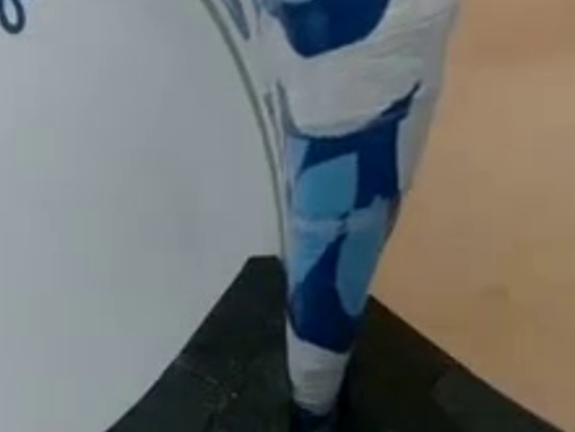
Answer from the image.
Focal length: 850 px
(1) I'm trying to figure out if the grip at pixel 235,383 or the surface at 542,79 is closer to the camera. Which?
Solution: The grip at pixel 235,383
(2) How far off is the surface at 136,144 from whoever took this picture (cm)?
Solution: About 13.5 centimeters
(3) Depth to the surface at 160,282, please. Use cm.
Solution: About 13.6 centimeters
